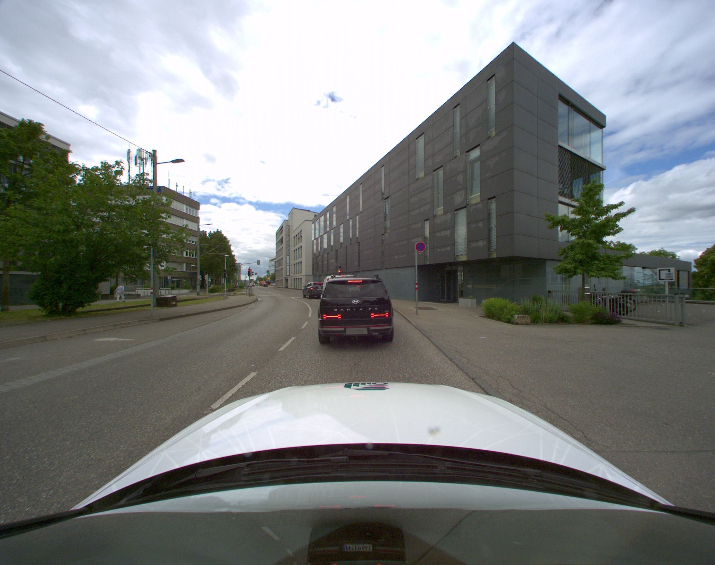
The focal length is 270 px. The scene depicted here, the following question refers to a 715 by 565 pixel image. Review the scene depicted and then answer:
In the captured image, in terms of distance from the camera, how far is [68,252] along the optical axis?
9.64m

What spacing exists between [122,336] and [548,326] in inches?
530

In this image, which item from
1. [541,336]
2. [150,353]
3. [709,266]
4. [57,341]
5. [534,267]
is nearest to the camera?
[150,353]

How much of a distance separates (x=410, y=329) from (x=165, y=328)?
881 centimetres

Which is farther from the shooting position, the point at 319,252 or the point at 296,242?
the point at 296,242

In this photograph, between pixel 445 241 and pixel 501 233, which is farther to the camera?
pixel 445 241

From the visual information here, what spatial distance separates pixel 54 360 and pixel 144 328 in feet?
13.9

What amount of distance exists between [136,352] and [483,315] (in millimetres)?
11981

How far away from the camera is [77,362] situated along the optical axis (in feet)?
18.5

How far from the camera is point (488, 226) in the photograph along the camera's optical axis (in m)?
14.5

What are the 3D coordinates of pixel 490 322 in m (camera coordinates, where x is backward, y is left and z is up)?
(-9.43, -4.49, -1.46)

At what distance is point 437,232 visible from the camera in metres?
18.1

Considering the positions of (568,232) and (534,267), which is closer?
(568,232)

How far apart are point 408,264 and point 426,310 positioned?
346 inches

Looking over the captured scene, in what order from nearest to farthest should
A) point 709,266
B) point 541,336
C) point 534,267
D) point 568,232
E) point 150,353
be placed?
point 150,353
point 541,336
point 568,232
point 534,267
point 709,266

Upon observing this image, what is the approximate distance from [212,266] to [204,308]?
4516 centimetres

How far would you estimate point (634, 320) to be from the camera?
10.7 meters

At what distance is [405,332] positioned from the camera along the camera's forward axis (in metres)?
7.99

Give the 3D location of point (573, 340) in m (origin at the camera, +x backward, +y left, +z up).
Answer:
(-6.56, -5.18, -1.43)

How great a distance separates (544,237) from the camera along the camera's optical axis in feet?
47.8

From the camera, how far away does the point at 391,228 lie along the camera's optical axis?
23.8 metres

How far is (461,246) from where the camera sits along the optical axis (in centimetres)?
1633

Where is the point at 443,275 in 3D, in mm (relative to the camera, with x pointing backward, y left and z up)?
(-21991, -6699, 419)
